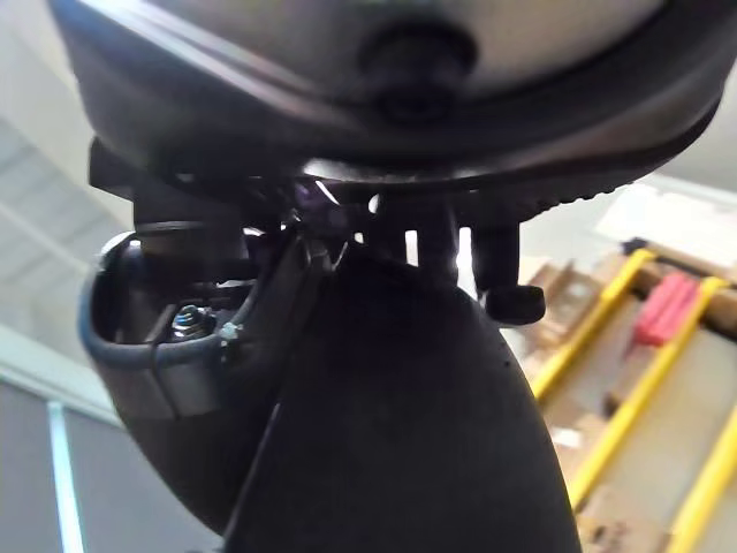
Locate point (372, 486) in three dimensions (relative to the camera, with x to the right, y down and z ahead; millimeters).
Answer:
(0, 37, 62)

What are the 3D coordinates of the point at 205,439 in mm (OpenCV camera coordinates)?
(-31, 28, 63)

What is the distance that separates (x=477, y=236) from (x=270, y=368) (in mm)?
71

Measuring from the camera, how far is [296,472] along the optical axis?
0.062 metres

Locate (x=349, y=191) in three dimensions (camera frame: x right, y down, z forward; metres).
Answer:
(-0.005, -0.017, 0.065)

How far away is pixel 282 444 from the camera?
0.064 m

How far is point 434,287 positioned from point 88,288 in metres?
0.072

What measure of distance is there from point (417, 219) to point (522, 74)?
3.4cm

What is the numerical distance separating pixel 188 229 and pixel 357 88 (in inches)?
1.58

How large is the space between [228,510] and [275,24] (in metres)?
0.079

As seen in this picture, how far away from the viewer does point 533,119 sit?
2.12 inches

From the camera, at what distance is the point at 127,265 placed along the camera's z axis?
0.066m

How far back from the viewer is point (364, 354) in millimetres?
75

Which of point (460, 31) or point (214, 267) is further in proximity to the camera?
point (214, 267)

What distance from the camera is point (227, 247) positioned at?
6.7 centimetres

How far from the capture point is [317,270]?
0.251 ft

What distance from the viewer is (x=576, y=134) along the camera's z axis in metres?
0.055

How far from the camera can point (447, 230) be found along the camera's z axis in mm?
81

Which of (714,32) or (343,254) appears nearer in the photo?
(714,32)

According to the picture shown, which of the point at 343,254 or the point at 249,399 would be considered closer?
the point at 249,399

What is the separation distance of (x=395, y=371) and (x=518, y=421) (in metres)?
0.027
